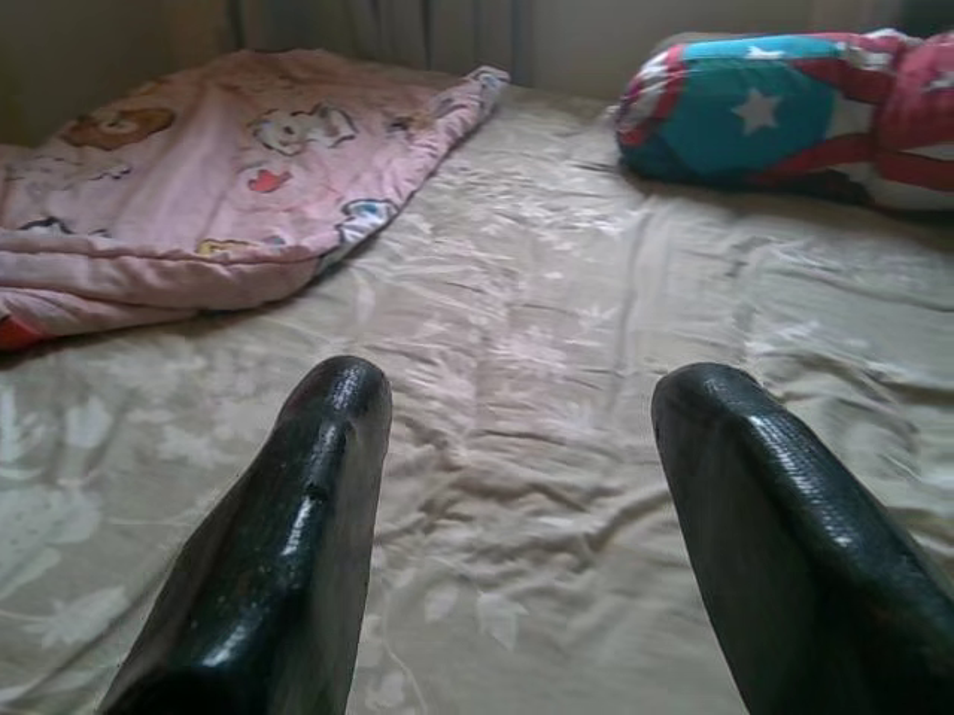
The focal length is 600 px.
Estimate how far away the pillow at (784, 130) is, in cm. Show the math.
Physical size ≈ 23.7 cm
Edge pixels: (784, 36), (784, 189)
Size in the image = 189 - 36 = 153 px
Depth = focal length · physical size / size in the image = 600 · 23.7 / 153 = 92.9 cm
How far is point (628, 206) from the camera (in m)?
0.948
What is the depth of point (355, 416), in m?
0.082
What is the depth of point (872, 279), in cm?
81.8
